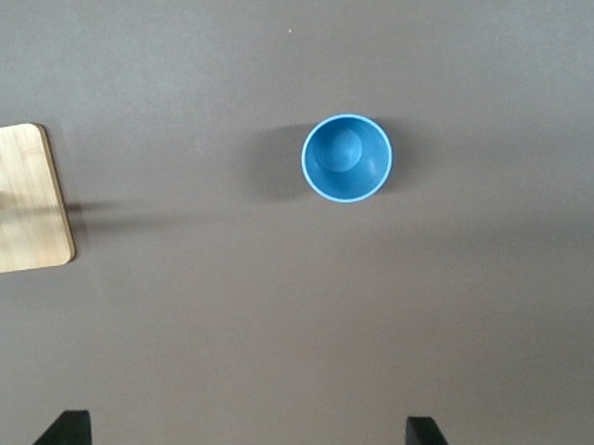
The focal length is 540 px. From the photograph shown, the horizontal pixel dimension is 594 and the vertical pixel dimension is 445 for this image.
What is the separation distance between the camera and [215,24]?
55.4 cm

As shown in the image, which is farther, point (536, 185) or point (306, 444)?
point (306, 444)

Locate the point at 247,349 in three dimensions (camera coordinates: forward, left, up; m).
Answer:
(0.633, 0.060, -0.152)

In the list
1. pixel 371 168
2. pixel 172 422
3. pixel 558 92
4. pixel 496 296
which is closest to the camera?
pixel 371 168

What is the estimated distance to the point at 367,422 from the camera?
652mm

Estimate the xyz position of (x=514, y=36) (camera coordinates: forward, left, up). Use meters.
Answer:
(0.554, -0.221, 0.189)

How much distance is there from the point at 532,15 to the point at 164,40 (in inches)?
14.78

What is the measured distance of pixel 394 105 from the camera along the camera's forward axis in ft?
1.870

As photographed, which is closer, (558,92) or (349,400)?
(558,92)

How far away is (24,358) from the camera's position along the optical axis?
0.640 metres

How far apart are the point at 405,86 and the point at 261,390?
39.0cm

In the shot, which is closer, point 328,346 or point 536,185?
point 536,185

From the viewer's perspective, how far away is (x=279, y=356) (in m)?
0.634

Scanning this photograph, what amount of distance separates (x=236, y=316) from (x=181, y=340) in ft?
0.246

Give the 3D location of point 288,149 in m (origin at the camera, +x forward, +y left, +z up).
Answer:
(0.581, 0.009, 0.078)

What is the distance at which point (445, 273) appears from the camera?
0.609 m

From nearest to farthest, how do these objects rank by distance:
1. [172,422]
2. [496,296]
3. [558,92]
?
[558,92] → [496,296] → [172,422]

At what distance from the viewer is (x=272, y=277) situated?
613 mm

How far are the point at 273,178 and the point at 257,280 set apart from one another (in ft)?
0.392

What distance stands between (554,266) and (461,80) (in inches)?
9.24

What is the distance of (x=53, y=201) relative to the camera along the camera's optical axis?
587 millimetres

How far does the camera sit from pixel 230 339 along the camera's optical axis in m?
0.631

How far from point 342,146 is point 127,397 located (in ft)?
1.320
